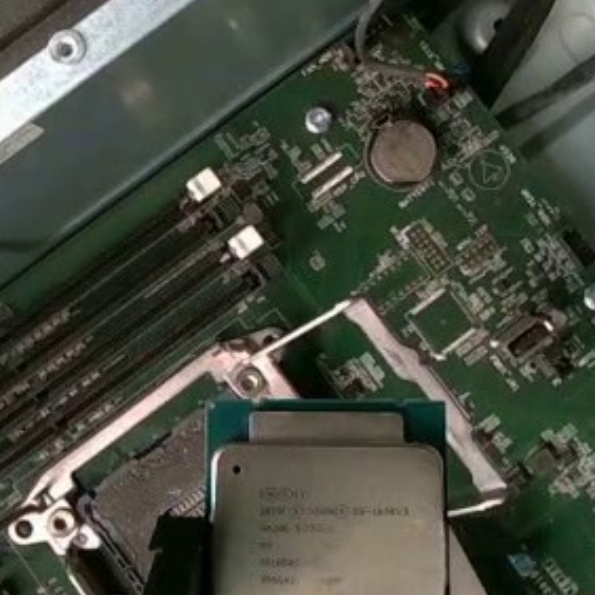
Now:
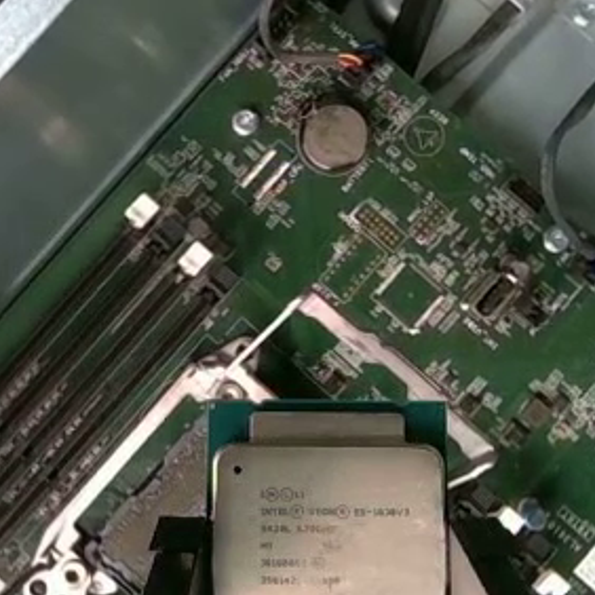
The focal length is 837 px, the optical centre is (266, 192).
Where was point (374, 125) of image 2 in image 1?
[443, 149]
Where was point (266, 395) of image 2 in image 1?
[284, 389]
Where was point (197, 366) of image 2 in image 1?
[223, 346]
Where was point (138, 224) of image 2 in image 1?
[196, 197]
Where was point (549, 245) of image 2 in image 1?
[589, 302]
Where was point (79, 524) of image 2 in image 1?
[75, 475]
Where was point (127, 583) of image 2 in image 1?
[112, 543]
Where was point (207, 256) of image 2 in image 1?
[258, 242]
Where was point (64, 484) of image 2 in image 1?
[69, 433]
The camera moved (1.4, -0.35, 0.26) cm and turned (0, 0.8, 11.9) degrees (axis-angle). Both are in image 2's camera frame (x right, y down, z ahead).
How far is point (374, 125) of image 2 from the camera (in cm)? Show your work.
Same point in image 1: (443, 149)
Lens distortion: small
Without the rotation = (443, 149) rotated by (0, -0.8, -11.9) degrees = (418, 115)
Shift in x = 418 − 374 = 44 px
Pixels from centre = 418 − 266 = 152 px
Depth = (focal length × move right − pixels from centre × move ahead) ÷ shift = (837 × 1.4 − 152 × 0.26) ÷ 44 = (1171.8 − 39.52) ÷ 44 = 1132.28 ÷ 44 = 25.7 cm
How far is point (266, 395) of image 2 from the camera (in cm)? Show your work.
Same point in image 1: (284, 389)
Lens distortion: small
Without the rotation = (284, 389) rotated by (0, -0.8, -11.9) degrees = (313, 382)
Shift in x = 313 − 266 = 47 px
Pixels from centre = 313 − 266 = 47 px
Depth = (focal length × move right − pixels from centre × move ahead) ÷ shift = (837 × 1.4 − 47 × 0.26) ÷ 47 = (1171.8 − 12.22) ÷ 47 = 1159.58 ÷ 47 = 24.7 cm
